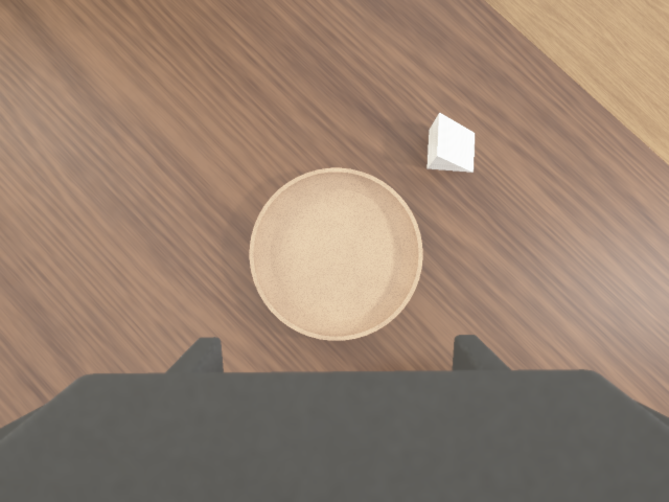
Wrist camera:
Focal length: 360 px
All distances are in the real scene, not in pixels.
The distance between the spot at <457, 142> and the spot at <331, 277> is 229 millimeters.
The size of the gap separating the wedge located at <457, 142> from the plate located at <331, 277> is 59 millimeters.
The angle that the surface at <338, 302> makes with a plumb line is 90°.
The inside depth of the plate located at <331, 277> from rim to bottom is 21 millimeters.
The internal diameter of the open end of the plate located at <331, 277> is 197 millimeters.
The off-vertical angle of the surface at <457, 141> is 52°.
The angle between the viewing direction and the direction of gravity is 6°.
